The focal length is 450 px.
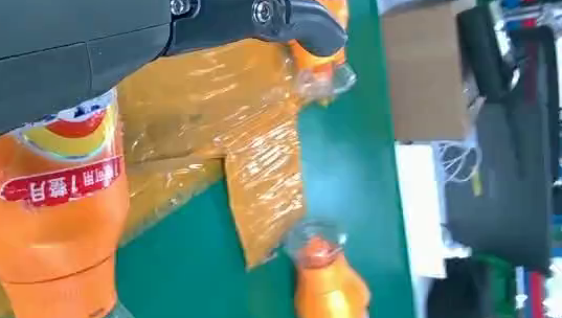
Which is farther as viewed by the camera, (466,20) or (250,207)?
(466,20)

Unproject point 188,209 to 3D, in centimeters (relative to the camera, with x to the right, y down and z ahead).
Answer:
(-7.6, 4.1, 35.9)

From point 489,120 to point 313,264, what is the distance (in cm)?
64.4

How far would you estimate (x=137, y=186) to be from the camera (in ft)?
1.025

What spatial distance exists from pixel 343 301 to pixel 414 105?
0.389 meters

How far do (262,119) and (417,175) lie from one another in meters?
0.464

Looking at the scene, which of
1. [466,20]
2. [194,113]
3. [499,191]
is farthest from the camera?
[499,191]

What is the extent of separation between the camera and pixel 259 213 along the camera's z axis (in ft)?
1.408

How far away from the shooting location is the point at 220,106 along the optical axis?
385mm

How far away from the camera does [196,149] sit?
1.188 ft

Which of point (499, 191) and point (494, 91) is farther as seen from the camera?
point (499, 191)

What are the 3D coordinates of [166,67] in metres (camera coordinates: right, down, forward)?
(-0.088, -0.070, 0.335)

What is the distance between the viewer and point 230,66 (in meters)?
0.396

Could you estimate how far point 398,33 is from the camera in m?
0.711

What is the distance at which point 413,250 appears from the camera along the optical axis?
33.29 inches

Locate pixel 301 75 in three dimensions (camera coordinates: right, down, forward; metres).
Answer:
(0.020, -0.086, 0.470)

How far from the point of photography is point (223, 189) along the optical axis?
0.395 m

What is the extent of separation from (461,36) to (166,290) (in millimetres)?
562

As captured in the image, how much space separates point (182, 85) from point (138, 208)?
4.07 inches

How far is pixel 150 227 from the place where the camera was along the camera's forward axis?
0.323 metres

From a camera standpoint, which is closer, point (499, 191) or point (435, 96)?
point (435, 96)

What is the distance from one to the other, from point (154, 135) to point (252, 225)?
0.467ft

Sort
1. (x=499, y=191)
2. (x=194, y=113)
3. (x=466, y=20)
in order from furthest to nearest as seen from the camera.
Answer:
1. (x=499, y=191)
2. (x=466, y=20)
3. (x=194, y=113)
